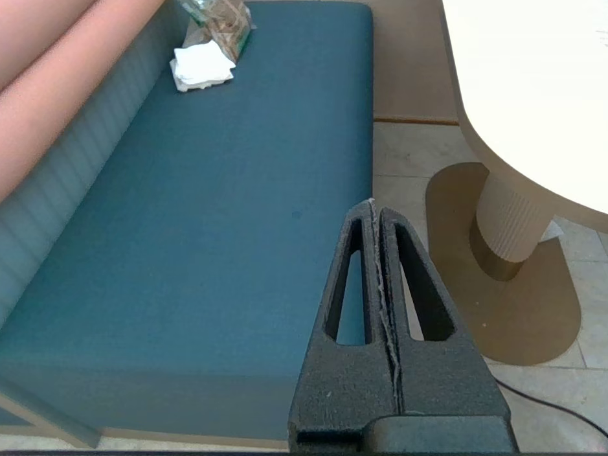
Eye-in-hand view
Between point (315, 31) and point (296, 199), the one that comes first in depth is point (296, 199).
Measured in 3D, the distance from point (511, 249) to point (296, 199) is 579 mm.
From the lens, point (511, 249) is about 990 mm away.
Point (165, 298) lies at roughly 641 mm from the camera.
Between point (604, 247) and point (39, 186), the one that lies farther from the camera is point (604, 247).
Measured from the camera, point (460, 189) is 1316 mm away.
